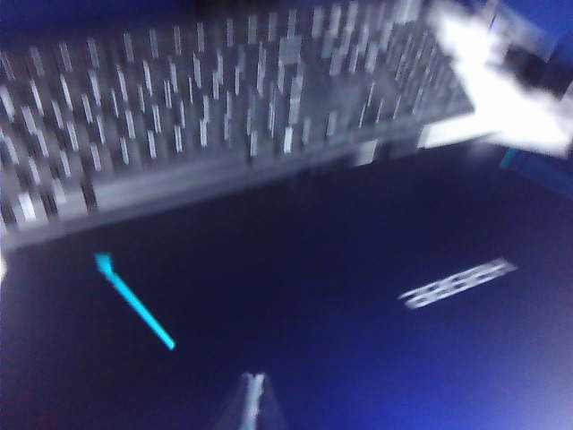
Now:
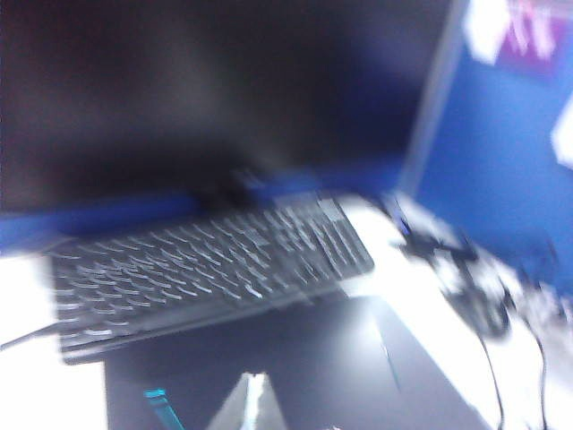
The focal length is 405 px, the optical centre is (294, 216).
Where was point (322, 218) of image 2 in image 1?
[385, 19]
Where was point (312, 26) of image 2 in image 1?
out of view
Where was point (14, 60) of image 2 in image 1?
out of view
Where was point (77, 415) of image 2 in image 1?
out of view
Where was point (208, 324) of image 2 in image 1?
[203, 200]
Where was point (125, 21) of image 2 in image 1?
out of view
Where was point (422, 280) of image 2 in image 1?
[535, 123]
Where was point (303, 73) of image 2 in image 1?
out of view
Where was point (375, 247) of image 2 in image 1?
[462, 70]
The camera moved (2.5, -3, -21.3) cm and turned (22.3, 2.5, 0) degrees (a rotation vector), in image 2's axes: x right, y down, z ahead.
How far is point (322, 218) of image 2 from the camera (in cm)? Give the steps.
Same point in image 1: (385, 19)
Lens distortion: small
Without the rotation = (385, 19) rotated by (-22.3, -2.5, 0) degrees = (358, 191)
Parallax in x = 358 - 322 = 36 px
Pixels from centre = 358 - 294 = 64 px
Depth = (focal length × move right - pixels from centre × move ahead) / parallax = (405 × 2.5 - 64 × (-21.3)) / 36 = (1012.5 - (-1363.2)) / 36 = 2375.7 / 36 = 66.0 cm
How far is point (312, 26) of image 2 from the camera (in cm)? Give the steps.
Same point in image 1: out of view, so can't triangulate
Depth ≈ 45.7 cm
